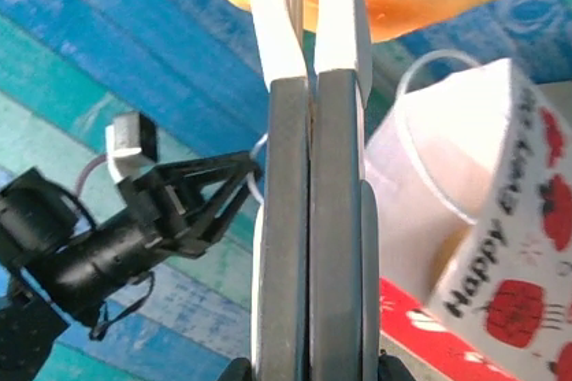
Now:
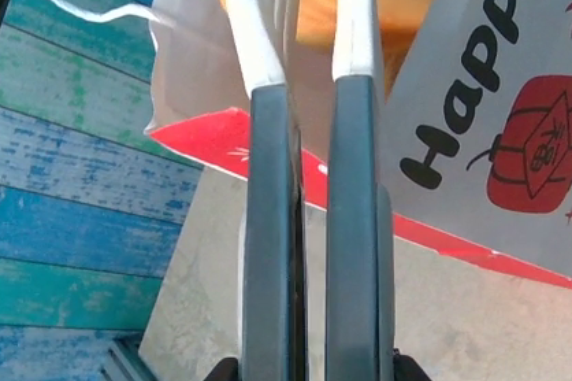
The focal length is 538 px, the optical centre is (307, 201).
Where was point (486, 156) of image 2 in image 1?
[484, 310]
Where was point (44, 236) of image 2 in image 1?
[173, 368]
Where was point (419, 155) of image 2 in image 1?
[451, 301]
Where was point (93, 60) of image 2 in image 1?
[237, 245]
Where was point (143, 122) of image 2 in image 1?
hidden
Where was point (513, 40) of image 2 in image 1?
[497, 264]
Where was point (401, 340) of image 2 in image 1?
out of view
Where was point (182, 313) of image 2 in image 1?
out of view
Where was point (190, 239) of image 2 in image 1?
out of view
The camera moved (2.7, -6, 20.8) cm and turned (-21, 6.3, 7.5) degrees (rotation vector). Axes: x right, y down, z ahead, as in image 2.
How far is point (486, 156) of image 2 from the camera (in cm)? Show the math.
In image 1: (484, 310)
Lens distortion: small
Without the rotation = (484, 310) rotated by (21, -6.3, -7.5) degrees = (420, 91)
Disparity in x = 420 − 486 = -66 px
Pixels from centre = 420 − 307 = 113 px
Depth = (focal length × move right − pixels from centre × move ahead) ÷ disparity = (538 × 2.7 − 113 × 20.8) ÷ (-66) = (1452.6 − 2350.4) ÷ (-66) = -897.8 ÷ (-66) = 13.6 cm
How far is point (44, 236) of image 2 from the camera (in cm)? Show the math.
In image 1: (173, 368)
Lens distortion: small
Without the rotation = (173, 368) rotated by (21, -6.3, -7.5) degrees = (126, 187)
Disparity in x = 126 − 44 = 82 px
Pixels from centre = 126 − 307 = -181 px
Depth = (focal length × move right − pixels from centre × move ahead) ÷ disparity = (538 × 2.7 − (-181) × 20.8) ÷ 82 = (1452.6 − (-3764.8)) ÷ 82 = 5217.4 ÷ 82 = 63.6 cm
